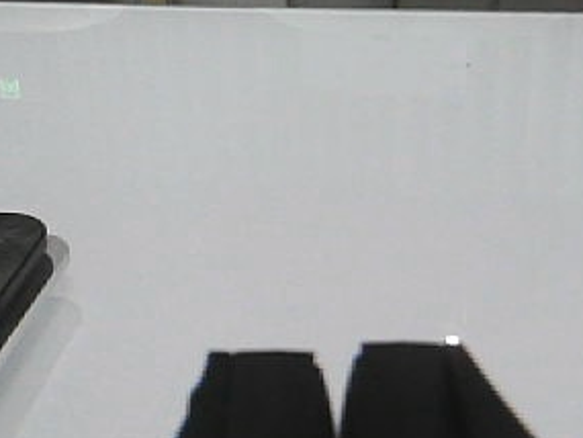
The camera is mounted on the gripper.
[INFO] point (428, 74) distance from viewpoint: 730 mm
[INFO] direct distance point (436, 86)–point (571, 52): 126 mm
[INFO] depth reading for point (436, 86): 709 mm
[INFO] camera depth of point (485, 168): 595 mm
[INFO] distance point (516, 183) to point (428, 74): 176 mm
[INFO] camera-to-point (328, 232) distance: 532 mm
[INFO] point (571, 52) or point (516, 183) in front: Point (516, 183)
